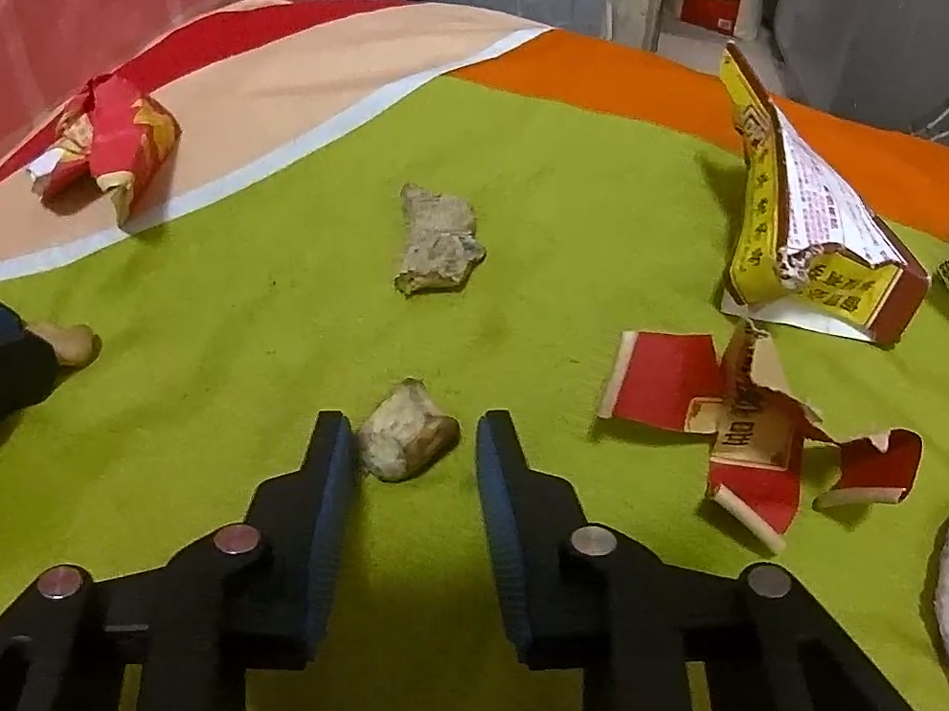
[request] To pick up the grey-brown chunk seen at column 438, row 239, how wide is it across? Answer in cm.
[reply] Approx. 2.1 cm
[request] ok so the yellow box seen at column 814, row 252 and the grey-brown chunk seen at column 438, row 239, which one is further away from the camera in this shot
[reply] The grey-brown chunk
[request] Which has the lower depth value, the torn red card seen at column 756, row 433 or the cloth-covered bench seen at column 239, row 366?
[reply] The torn red card
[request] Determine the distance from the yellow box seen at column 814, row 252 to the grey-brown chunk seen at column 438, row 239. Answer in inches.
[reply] Approx. 3.7 in
